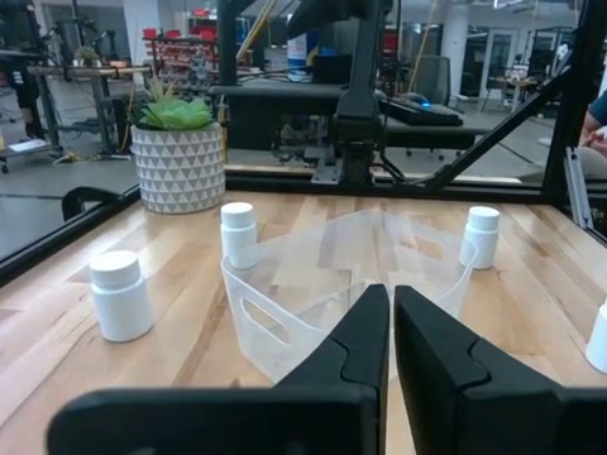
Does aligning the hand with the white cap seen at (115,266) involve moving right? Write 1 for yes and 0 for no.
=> 0
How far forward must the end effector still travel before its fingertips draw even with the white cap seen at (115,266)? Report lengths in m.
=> 0.210 meters
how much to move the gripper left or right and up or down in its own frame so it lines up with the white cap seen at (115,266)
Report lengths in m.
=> left: 0.208 meters, down: 0.086 meters
